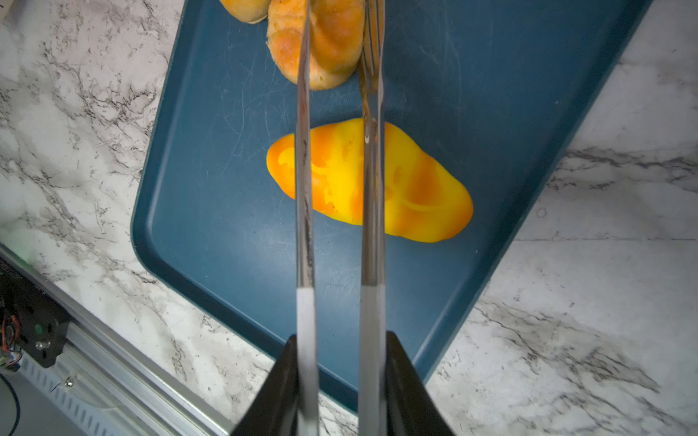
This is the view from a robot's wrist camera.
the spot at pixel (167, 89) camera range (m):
0.20
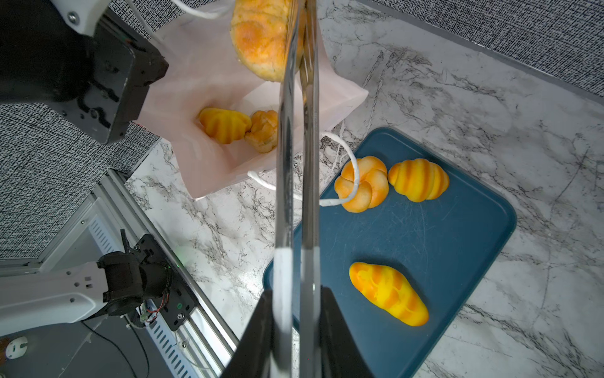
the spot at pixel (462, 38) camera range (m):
0.44
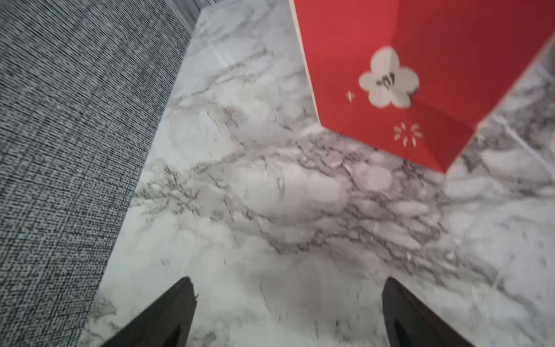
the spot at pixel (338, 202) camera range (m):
0.15
